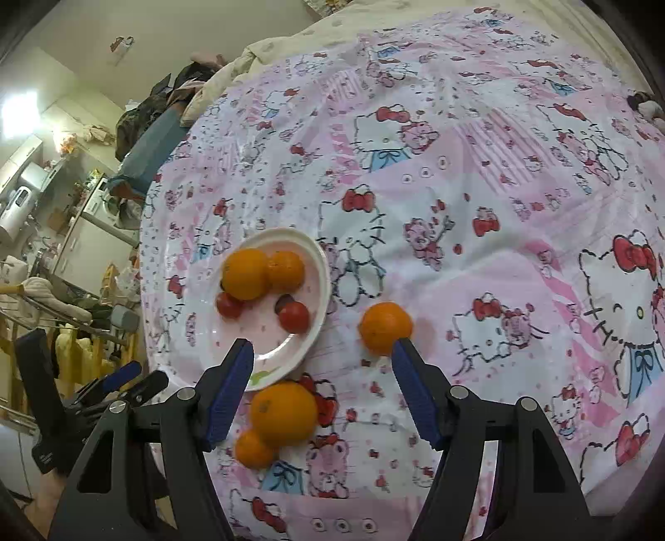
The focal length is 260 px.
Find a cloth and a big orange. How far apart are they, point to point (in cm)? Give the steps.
Cloth: at (513, 229), depth ~ 17.5 cm
Big orange: at (245, 267), depth ~ 27.5 cm
Offset across the image ~ 25.3 cm
Depth offset = 27.5 - 17.5 = 10.0 cm
Total distance = sqrt(offset across the image**2 + depth offset**2) = sqrt(25.3**2 + 10.0**2) = 27.2 cm
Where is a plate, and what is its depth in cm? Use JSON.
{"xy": [280, 352], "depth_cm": 25.7}
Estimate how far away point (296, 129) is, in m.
0.413
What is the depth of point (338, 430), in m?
0.192
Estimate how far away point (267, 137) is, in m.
0.448
